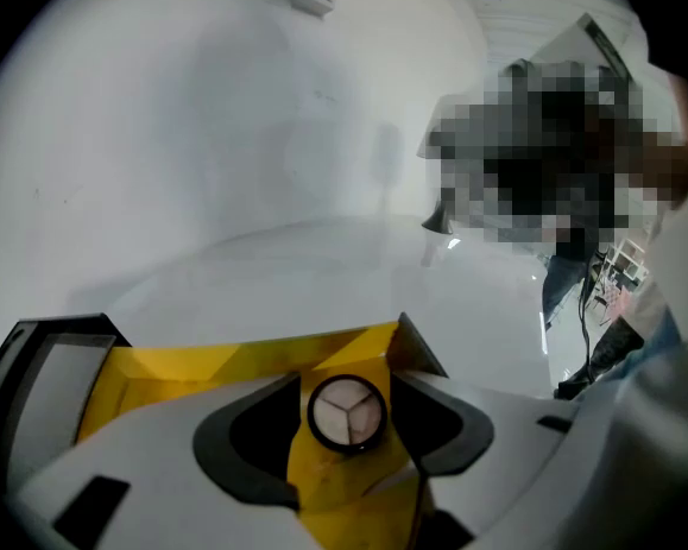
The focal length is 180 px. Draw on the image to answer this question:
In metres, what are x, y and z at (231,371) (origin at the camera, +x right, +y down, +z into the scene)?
(-0.083, 0.069, 0.108)

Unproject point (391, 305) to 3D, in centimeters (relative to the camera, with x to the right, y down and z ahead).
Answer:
(5.8, 3.8, 21.2)

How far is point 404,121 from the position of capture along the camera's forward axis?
0.549 m

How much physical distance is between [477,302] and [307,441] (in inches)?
10.65

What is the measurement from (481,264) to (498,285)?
0.268 ft

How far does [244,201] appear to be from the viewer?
33.8 cm

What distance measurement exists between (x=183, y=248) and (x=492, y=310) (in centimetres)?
54.4

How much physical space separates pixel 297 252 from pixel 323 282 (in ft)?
0.324

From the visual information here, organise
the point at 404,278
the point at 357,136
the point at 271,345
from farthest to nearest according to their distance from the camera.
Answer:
the point at 357,136 > the point at 404,278 > the point at 271,345

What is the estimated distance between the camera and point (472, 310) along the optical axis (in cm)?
21.2

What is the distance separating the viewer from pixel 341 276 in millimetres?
259

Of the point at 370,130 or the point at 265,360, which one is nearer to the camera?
the point at 265,360

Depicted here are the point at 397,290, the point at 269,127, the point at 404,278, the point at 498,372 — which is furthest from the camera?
the point at 269,127

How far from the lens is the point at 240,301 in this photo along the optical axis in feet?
0.655

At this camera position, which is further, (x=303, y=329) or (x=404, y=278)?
(x=404, y=278)

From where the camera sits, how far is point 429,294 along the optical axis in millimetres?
238

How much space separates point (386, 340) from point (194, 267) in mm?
316

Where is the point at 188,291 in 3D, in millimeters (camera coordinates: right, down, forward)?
(-216, 21, 204)

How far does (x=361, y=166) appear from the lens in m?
0.519

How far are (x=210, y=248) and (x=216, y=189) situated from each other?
4.59 inches

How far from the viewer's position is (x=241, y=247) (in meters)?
0.316

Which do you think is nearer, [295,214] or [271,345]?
[271,345]

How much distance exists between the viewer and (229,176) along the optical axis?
0.968 ft
